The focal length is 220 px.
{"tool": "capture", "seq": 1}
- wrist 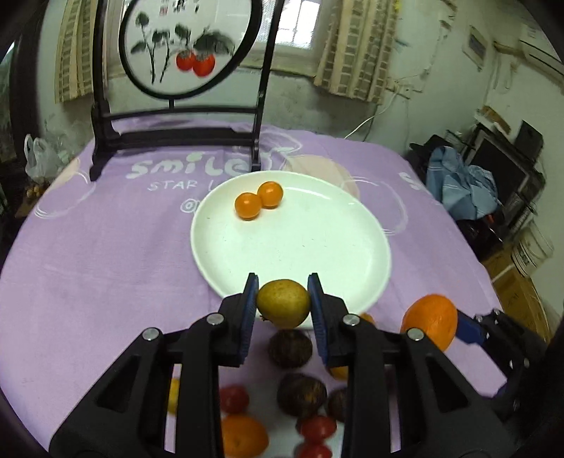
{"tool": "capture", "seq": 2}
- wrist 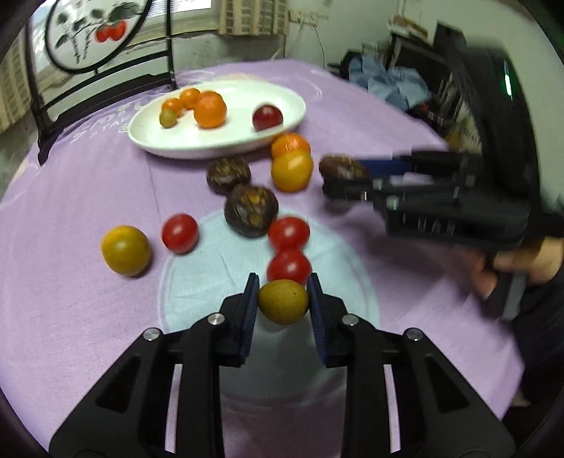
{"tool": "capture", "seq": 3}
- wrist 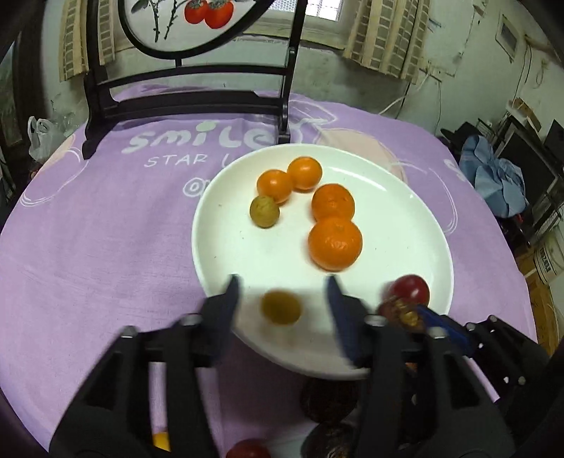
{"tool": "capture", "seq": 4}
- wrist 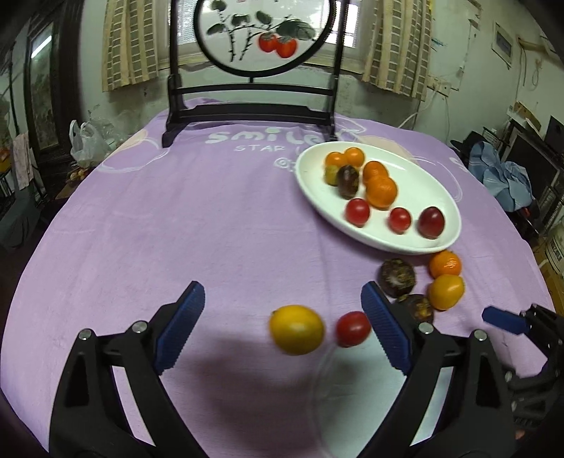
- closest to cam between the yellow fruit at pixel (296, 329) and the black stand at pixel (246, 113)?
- The yellow fruit
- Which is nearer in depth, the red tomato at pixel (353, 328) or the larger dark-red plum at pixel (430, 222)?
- The red tomato
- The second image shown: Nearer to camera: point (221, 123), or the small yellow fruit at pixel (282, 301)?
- The small yellow fruit at pixel (282, 301)
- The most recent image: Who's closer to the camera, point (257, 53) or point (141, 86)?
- Point (257, 53)
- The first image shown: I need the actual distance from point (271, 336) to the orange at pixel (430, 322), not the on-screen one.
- Approximately 6.0 in
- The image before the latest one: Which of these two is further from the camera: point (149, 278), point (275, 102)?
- Point (275, 102)
